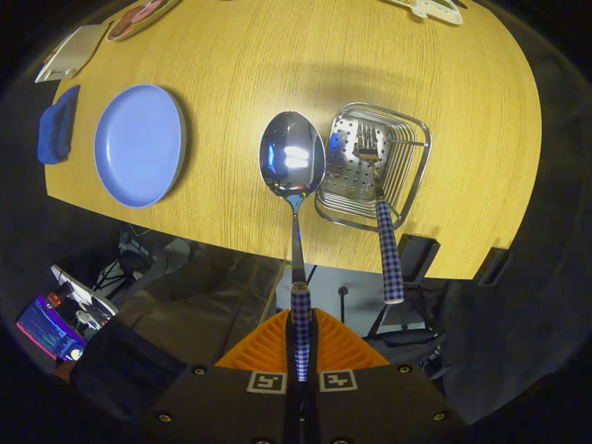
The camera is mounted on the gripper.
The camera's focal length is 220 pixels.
For the spot at pixel [490, 279] and the spot at pixel [341, 379], whose distance to the camera is larger? Use a full sentence.
Depth comparison of the spot at pixel [490, 279] and the spot at pixel [341, 379]: the farther is the spot at pixel [490, 279].

What is the depth value of the fork seen at [383, 207]? In millimetres, please. Use a full sentence.
The distance between the lens and the fork seen at [383, 207] is 169 mm.

Is the blue plate seen at [139, 145] less than 100 mm from the camera? Answer yes or no.
no

How far into the scene is the spot at pixel [166, 107], counting from the camera? In millimetres, please. Use a full sentence.
Along the camera's viewing axis, the spot at pixel [166, 107] is 237 mm out.

